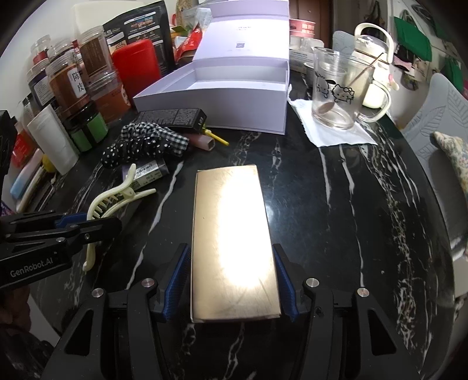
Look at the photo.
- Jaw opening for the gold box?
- Measured across, the gold box comes to 1.7 inches.
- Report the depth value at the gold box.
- Seen from the camera, the gold box lies at a depth of 3.9 inches.
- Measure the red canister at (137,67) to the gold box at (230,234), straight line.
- The segment joining the red canister and the gold box has a length of 15.2 inches.
